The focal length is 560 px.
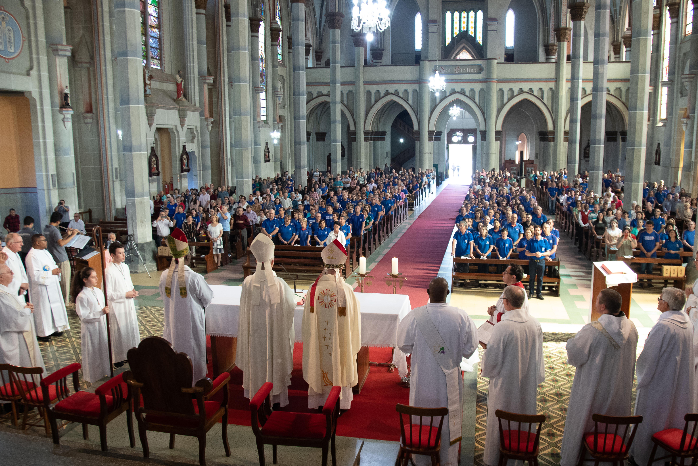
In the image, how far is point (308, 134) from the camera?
36121 millimetres

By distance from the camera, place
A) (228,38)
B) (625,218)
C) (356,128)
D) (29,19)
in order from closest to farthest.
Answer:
(625,218) < (29,19) < (228,38) < (356,128)

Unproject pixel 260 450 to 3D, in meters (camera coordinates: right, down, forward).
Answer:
(-0.68, 1.67, 4.34)

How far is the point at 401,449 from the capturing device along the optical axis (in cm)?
430

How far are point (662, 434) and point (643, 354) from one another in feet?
2.02

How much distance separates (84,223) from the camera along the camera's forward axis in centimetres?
1308

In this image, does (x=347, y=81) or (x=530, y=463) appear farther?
(x=347, y=81)

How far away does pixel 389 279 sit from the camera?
9965 millimetres

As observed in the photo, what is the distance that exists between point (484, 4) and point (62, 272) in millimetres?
31534

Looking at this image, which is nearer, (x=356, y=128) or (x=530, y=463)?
(x=530, y=463)

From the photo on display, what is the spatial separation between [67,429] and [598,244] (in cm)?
1198

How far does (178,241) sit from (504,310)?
10.8 ft

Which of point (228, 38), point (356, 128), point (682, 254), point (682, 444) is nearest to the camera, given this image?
point (682, 444)

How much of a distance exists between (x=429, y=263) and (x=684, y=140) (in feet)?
54.5

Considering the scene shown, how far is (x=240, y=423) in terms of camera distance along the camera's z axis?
5511 mm

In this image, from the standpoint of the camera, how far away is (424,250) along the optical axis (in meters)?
15.0

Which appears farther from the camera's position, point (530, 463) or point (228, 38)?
point (228, 38)

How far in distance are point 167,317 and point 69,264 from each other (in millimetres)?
4661

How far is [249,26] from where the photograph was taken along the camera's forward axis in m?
24.2

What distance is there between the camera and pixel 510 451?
4173 mm

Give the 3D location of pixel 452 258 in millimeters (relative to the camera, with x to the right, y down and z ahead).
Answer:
(2124, 524, 11512)

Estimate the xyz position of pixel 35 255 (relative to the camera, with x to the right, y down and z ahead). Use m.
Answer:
(-4.34, 0.30, 7.89)

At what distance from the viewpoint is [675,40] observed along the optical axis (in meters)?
25.0
